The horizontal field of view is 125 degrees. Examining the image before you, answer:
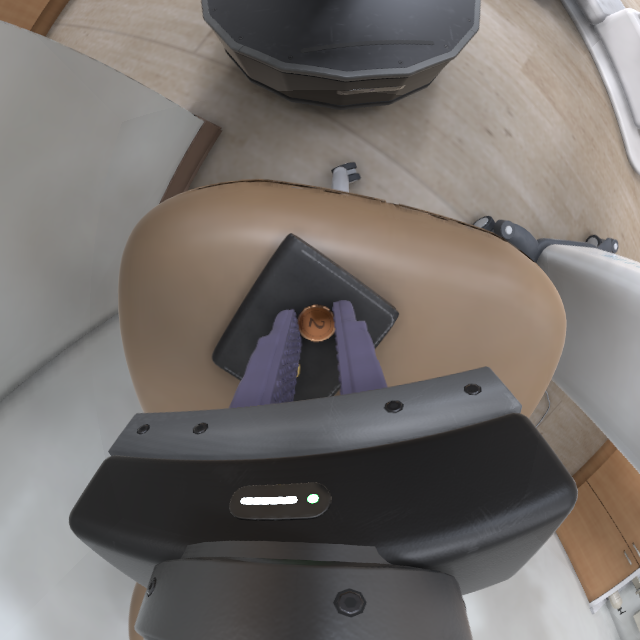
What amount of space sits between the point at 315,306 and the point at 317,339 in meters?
0.023

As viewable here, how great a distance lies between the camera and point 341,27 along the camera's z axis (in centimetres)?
33.7

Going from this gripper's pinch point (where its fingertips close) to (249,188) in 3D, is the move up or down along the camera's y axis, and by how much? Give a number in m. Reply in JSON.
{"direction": "up", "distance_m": 0.101}

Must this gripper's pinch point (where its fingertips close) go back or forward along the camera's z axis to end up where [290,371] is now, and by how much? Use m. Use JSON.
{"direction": "back", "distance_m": 0.046}

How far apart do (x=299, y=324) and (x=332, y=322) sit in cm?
2.1

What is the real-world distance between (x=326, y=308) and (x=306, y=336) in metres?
0.023

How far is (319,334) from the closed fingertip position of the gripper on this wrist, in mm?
8

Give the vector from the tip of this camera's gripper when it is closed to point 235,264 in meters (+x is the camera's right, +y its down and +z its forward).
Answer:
(-0.057, -0.041, 0.011)

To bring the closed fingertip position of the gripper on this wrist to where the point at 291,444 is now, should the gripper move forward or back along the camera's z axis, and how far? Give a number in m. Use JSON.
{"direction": "back", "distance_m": 0.125}

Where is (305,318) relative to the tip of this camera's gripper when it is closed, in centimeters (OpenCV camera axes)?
(-0.7, -0.3, -0.3)

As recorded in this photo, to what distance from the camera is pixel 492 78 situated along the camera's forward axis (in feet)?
1.749

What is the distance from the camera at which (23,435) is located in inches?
11.38

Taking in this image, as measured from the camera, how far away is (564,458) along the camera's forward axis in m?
1.131

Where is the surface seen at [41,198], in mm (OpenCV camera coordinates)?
(-378, -165, 243)

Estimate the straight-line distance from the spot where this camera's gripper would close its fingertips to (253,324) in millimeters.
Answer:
44

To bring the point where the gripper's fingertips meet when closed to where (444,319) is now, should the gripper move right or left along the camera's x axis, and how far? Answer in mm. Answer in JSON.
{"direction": "right", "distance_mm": 98}

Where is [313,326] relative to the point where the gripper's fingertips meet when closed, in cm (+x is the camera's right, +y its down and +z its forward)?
(-0.2, 0.2, -0.1)

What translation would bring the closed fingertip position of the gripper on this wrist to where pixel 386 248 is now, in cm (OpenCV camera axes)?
(4.9, -5.2, 1.2)

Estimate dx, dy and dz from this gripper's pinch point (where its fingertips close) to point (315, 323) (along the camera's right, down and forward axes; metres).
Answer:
(-0.001, 0.000, -0.002)

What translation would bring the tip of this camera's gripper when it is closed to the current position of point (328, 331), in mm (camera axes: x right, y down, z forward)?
(7, 5, 0)
